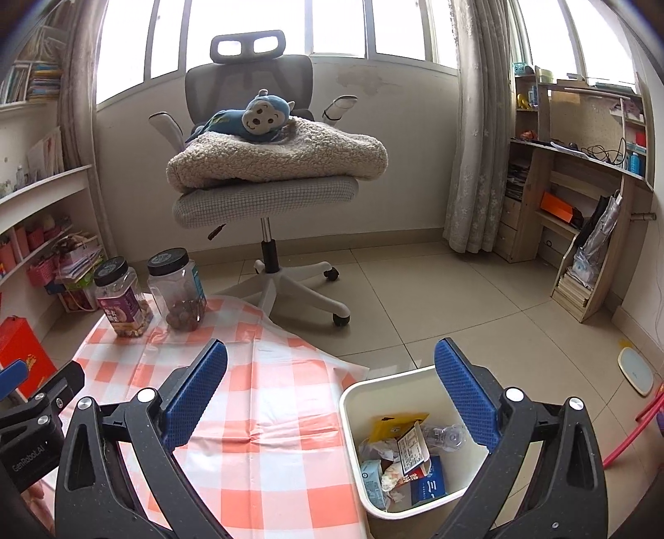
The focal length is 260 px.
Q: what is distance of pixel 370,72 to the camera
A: About 40.2 inches.
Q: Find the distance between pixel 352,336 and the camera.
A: About 33.0 inches.
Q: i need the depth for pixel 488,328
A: About 32.4 inches.
